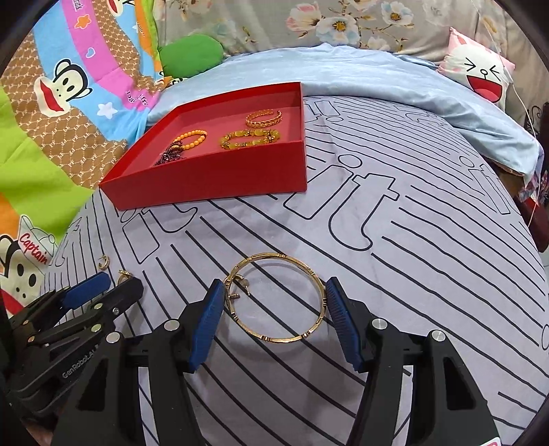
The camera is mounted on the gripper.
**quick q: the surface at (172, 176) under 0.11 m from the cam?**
no

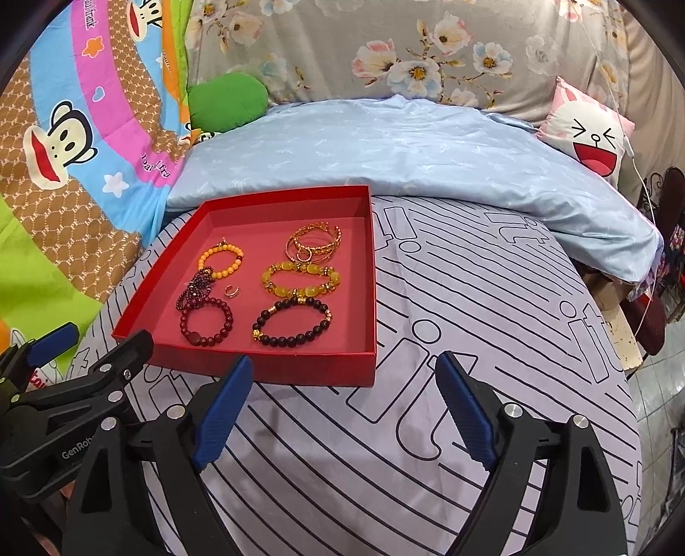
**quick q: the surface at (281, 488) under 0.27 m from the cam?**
yes

